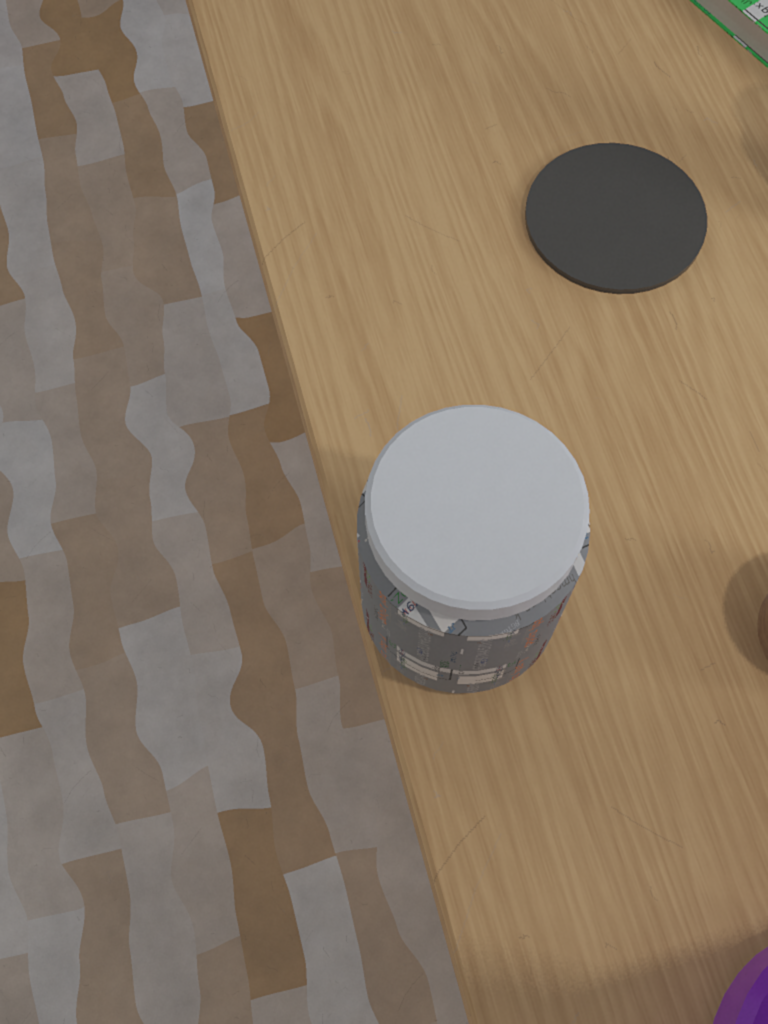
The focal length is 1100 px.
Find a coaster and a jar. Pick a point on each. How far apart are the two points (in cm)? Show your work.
Coaster: at (616, 218), depth ≈ 52.9 cm
Jar: at (470, 546), depth ≈ 35.6 cm
Offset in the image plane ≈ 17.3 cm
Depth offset = 52.9 - 35.6 = 17.3 cm
Total distance = √(offset in the image plane² + depth offset²) = √(17.3² + 17.3²) = 24.5 cm
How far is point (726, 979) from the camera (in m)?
0.40
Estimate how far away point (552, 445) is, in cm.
37.1
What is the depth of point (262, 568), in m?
1.17
